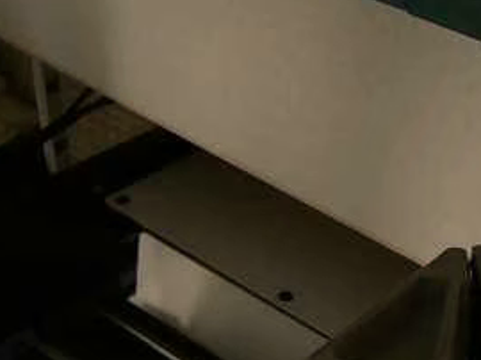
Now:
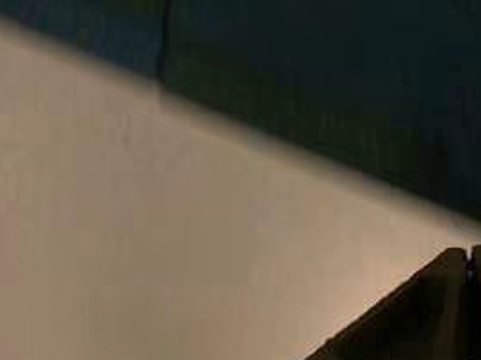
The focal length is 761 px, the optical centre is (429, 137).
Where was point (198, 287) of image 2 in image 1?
out of view
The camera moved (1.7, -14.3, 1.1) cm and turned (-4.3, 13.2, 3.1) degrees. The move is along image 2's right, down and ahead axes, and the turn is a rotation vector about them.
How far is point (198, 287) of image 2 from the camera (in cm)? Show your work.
Match in image 1: out of view, so can't triangulate
Depth ~ 23.6 cm
